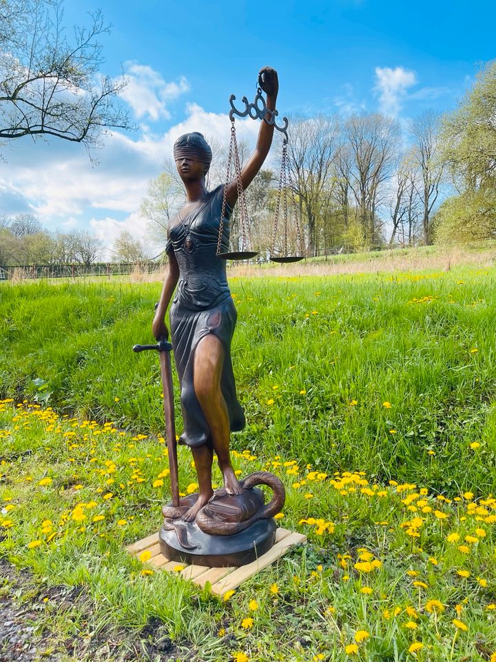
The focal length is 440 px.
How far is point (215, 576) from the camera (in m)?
2.510
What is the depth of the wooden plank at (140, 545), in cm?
294.2
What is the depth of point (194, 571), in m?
2.557
